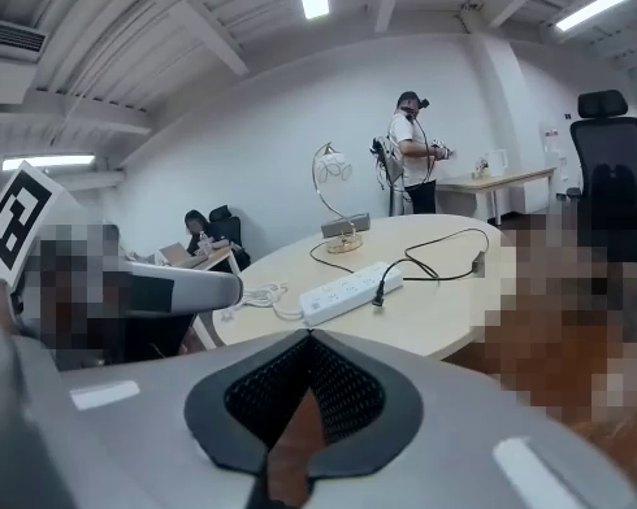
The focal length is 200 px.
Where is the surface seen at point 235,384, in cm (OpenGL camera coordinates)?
(-2.9, -4.7, -6.0)

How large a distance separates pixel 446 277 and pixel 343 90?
7.782ft

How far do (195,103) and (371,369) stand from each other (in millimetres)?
3188

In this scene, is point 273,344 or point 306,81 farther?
point 306,81

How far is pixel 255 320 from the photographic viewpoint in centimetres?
43.5

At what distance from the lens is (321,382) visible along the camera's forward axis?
0.094 meters

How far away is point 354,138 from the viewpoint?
6.405 feet

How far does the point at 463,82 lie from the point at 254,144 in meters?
2.735

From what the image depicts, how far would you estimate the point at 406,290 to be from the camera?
1.242ft

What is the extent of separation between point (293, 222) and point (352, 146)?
3.681 feet

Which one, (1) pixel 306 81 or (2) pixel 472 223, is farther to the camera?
(1) pixel 306 81

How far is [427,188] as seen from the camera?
4.830ft

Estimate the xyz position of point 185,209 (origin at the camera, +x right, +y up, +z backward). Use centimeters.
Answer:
(-184.2, 59.8, -235.0)

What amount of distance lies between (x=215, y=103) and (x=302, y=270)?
104.16 inches

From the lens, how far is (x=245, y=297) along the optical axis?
521 millimetres

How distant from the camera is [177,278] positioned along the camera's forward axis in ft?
0.328

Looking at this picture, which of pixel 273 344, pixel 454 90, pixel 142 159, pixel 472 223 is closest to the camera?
pixel 273 344

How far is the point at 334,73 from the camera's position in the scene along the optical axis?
172.3cm

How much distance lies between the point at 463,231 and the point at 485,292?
336mm

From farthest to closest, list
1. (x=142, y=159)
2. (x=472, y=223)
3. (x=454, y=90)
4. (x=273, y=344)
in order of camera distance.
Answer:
(x=142, y=159) > (x=454, y=90) > (x=472, y=223) > (x=273, y=344)

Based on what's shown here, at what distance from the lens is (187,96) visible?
186.2 cm

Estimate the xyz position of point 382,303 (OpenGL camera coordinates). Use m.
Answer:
(0.123, -0.095, -0.366)

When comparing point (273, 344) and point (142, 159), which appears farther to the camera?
point (142, 159)
